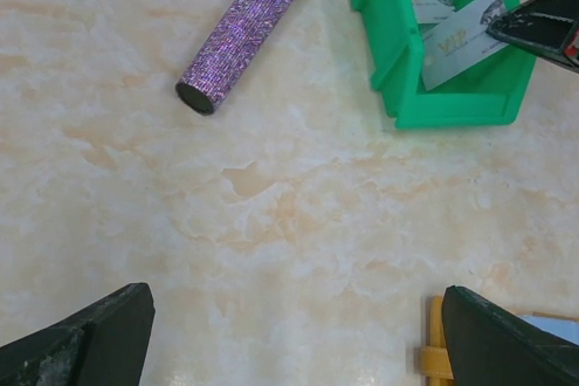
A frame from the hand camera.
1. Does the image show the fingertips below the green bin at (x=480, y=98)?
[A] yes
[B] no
[A]
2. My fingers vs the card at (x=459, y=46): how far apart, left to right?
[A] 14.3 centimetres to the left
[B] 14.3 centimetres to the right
[B]
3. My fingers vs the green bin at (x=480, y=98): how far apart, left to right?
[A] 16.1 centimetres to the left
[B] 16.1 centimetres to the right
[B]
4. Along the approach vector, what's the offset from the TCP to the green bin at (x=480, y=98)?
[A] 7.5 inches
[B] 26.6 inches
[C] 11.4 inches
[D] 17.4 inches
[C]
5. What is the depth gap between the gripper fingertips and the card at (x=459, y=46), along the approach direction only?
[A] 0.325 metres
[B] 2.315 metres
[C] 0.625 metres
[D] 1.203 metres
[A]
